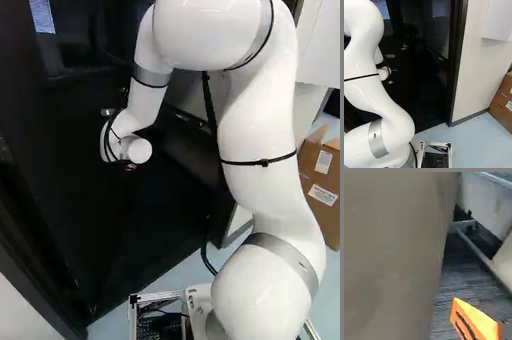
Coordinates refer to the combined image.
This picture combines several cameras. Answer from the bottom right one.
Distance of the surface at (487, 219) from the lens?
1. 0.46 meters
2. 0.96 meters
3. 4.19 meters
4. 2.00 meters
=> 4
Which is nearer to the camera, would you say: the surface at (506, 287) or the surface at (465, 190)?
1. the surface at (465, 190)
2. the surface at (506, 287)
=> 2
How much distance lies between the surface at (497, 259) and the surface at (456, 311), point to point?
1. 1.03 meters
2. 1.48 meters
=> 2
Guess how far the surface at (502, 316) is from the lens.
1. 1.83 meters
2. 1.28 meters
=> 2
